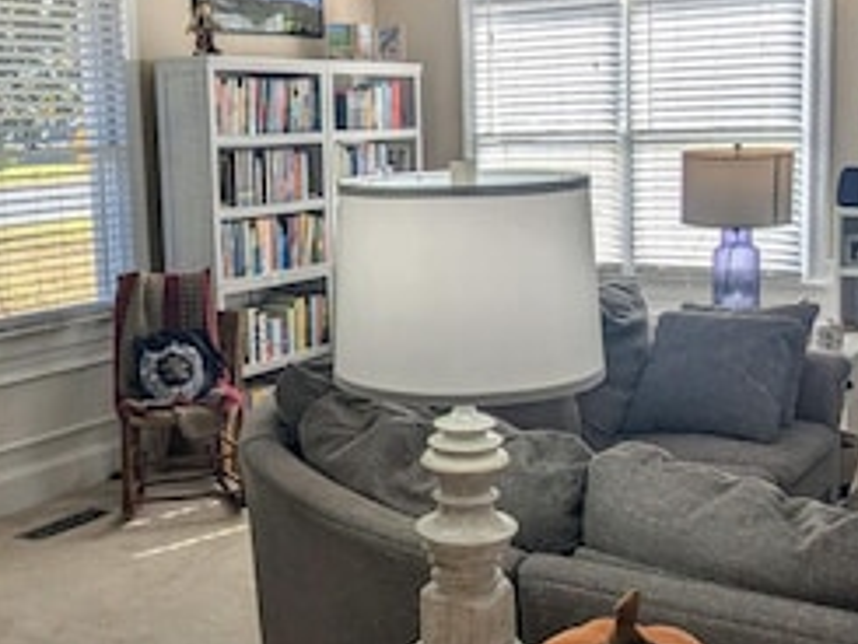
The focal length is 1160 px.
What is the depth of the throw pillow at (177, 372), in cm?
440.6
